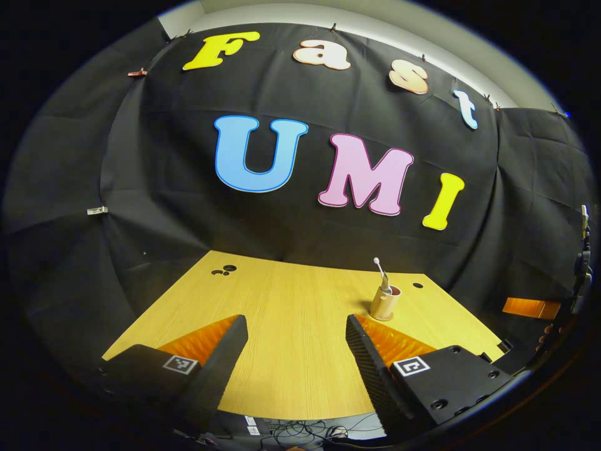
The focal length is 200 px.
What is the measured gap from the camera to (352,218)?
0.773m

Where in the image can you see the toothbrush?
(378, 268)

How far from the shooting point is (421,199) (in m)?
0.735

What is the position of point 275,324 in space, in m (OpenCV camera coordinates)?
(-0.063, 0.277, 0.440)

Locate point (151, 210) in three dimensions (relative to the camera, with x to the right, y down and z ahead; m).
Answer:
(-0.614, -0.075, 0.660)

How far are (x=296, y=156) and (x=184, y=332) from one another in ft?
2.256

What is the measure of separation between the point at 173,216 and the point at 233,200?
28.3cm

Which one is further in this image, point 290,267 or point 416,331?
point 290,267

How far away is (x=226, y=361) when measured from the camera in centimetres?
8.6

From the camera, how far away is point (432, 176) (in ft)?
2.269

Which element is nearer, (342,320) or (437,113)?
(342,320)

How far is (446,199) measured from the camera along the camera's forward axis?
0.727m

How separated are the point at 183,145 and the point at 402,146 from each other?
836 millimetres

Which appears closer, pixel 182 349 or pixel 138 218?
pixel 182 349

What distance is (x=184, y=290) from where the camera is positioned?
1.592ft

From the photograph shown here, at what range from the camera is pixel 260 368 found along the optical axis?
0.951ft

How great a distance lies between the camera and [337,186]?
71.7 centimetres

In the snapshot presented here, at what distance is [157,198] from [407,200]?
103.1 cm
